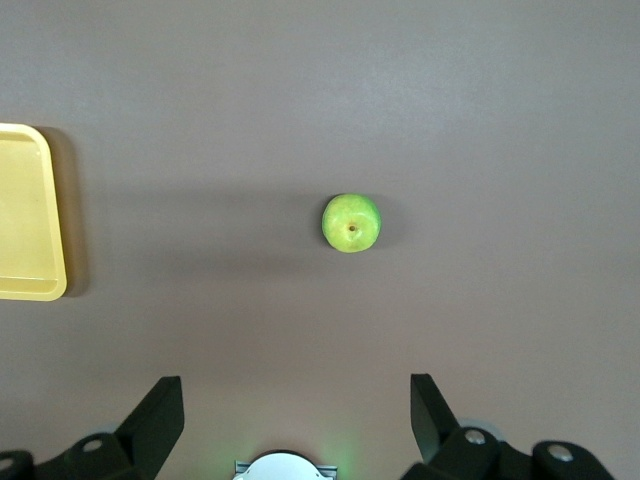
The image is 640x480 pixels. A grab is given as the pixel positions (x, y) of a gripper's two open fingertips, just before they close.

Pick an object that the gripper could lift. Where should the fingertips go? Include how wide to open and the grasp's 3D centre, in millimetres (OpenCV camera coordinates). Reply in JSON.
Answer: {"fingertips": [[319, 227], [382, 216]], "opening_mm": 90, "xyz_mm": [40, -28, 546]}

